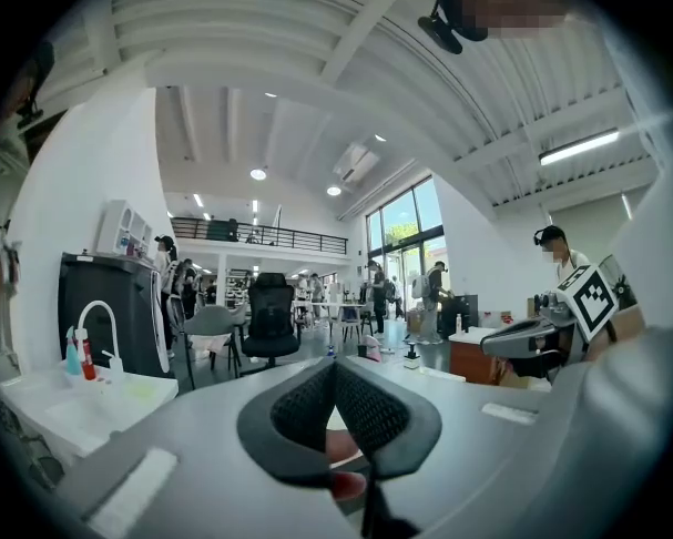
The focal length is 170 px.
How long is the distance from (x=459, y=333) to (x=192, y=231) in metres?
7.38

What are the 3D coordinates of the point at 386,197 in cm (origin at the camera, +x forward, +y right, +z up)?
(582.5, 184.8, 266.7)

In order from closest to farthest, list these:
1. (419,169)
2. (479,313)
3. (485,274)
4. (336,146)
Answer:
1. (479,313)
2. (485,274)
3. (419,169)
4. (336,146)

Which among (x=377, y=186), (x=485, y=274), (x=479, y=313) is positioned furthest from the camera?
(x=377, y=186)

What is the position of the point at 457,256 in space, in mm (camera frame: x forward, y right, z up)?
(3451, 2850, 317)

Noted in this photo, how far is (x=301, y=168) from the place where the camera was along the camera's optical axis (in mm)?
5755

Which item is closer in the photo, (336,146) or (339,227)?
(336,146)

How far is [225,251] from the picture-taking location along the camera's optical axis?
514.0 centimetres

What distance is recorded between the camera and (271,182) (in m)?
6.10

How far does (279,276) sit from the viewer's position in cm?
185.7

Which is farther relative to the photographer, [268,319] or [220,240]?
[220,240]

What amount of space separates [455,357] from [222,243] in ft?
21.48

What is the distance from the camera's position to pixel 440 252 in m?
4.22

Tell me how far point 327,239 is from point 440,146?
5990 millimetres

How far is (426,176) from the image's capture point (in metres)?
4.51

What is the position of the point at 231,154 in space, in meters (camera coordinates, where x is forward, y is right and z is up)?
(4.796, -3.798, 4.200)

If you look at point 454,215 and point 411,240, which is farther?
point 411,240

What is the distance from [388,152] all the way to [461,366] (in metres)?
6.11

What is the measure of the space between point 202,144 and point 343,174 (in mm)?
5104

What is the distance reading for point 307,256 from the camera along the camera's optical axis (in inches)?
262.75

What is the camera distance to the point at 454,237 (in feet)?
11.59

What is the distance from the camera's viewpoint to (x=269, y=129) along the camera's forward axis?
4.19m

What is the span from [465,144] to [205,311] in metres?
3.21
